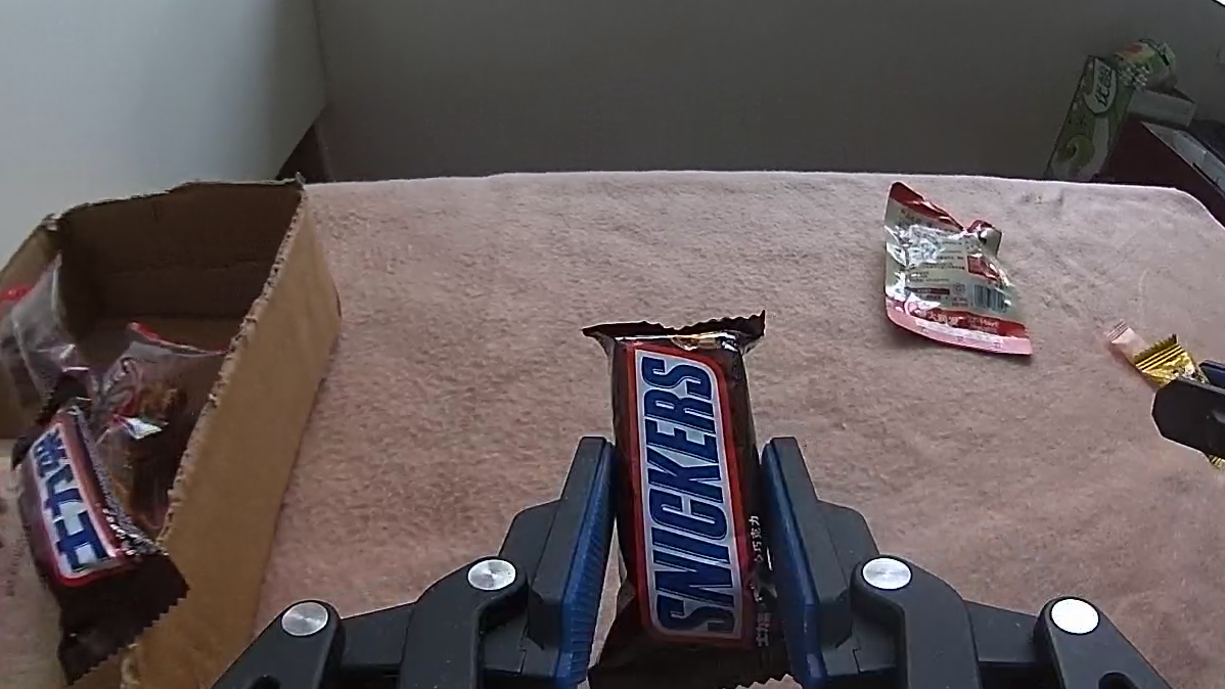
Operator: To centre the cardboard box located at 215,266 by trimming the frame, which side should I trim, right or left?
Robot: Right
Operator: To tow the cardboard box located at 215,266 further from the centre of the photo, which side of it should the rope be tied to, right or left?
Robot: Left
